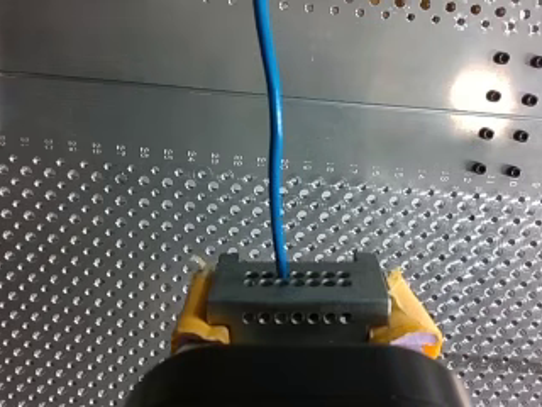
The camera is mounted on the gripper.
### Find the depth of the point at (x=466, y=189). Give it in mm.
442 mm

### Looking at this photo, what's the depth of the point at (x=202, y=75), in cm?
42.1 cm

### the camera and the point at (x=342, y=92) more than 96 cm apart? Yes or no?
no

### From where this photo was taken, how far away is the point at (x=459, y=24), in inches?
15.9 in

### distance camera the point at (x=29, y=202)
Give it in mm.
456 mm

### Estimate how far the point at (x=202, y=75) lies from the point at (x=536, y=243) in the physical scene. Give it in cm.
32.9 cm

